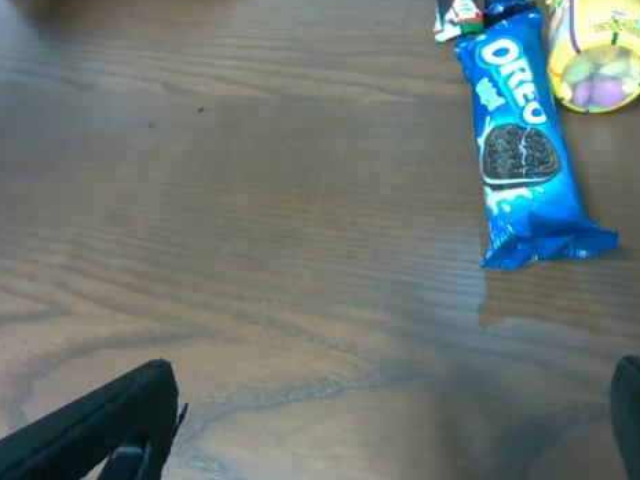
Q1. If this photo were cut into a left photo and a right photo, which one, right or left, would the blue Oreo pack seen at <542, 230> mostly be missing from?
[1] left
[2] right
A1. 1

Q2. Right or left: which direction should I push the blue Oreo pack to close its gap with the photo's centre line?
[1] left
[2] right
A2. 1

Q3. If a hand at the photo's centre reaches for the yellow packet seen at <603, 51>, does it go left or right?
[1] left
[2] right
A3. 2

Q4. Is it false that the yellow packet seen at <603, 51> sits left of the photo's centre?
[1] no
[2] yes
A4. 2

